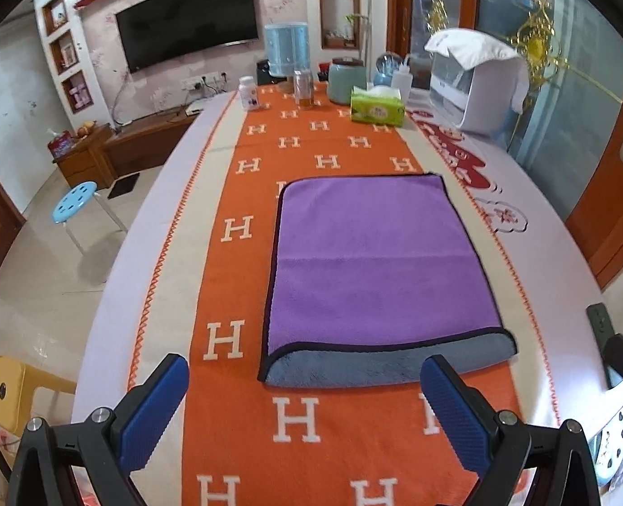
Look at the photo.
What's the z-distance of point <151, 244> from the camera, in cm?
38.8 cm.
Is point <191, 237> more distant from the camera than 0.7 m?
No.
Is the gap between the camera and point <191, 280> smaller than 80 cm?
Yes.
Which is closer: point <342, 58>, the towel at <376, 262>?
The towel at <376, 262>.
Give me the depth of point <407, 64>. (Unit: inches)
27.0 in.
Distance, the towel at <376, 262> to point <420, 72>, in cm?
151.6 cm.
